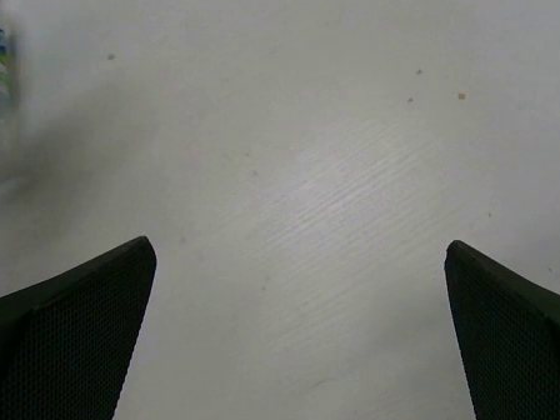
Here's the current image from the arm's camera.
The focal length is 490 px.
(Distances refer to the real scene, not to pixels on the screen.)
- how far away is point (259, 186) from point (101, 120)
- around 16 cm
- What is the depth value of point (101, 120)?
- around 43 cm
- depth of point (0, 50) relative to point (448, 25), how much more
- around 12 cm
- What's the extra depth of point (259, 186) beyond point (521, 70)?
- around 5 cm
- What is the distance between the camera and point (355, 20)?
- around 37 cm
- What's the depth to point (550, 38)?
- around 32 cm
